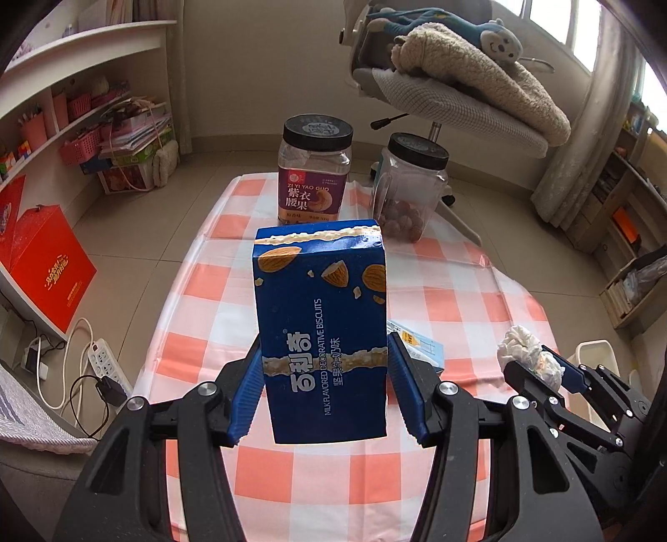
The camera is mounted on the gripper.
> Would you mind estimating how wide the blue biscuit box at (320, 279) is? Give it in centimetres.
Approximately 5.2 cm.
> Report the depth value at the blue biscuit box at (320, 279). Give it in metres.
The camera is 0.101 m from the blue biscuit box at (320, 279).
